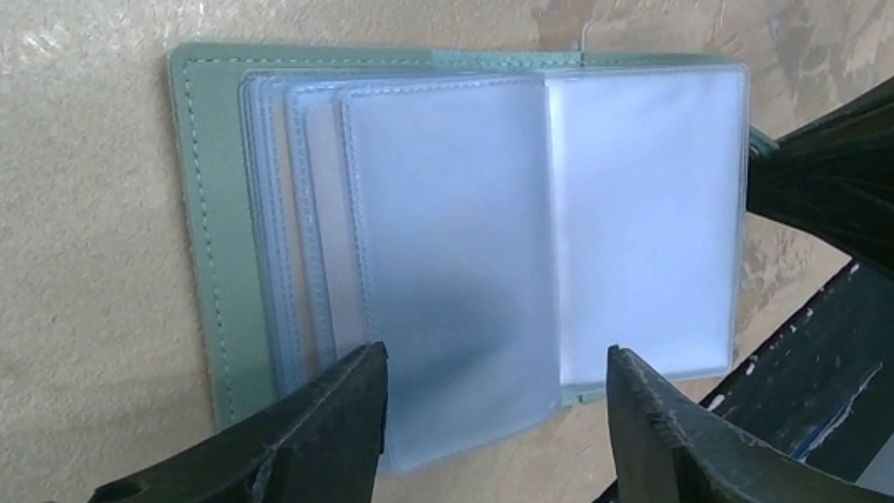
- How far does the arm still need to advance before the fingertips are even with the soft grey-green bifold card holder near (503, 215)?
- 3.4 centimetres
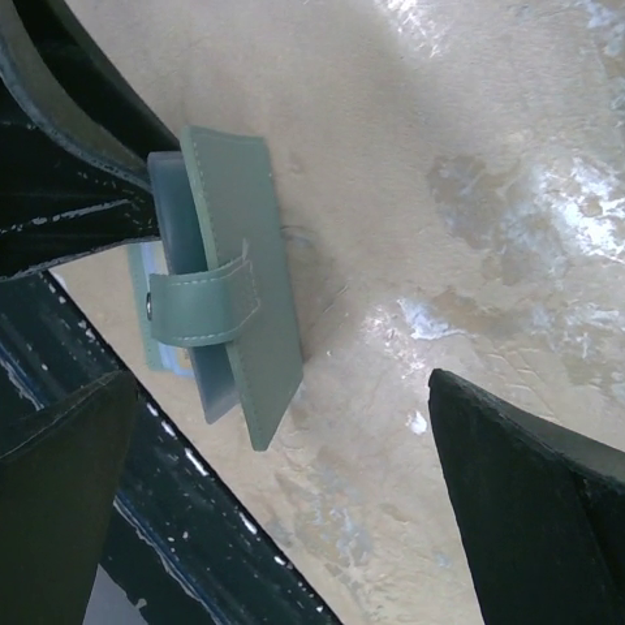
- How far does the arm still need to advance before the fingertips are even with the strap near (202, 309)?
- 1.6 centimetres
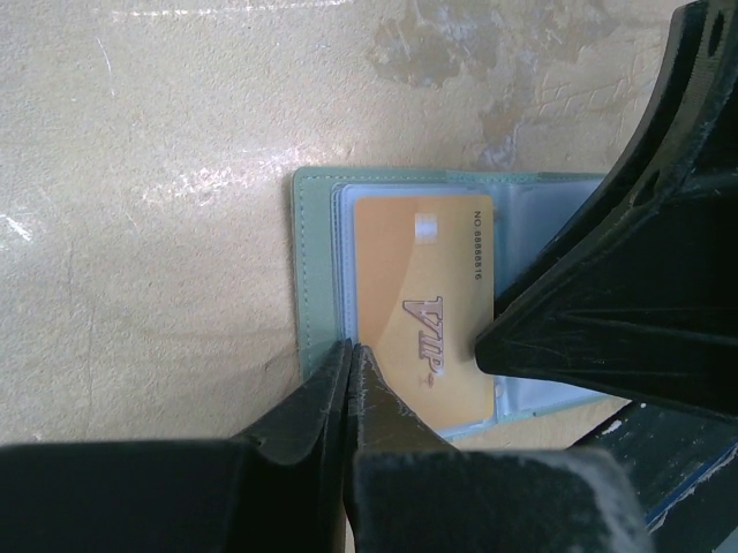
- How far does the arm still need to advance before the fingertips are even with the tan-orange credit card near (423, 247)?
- 3.0 centimetres
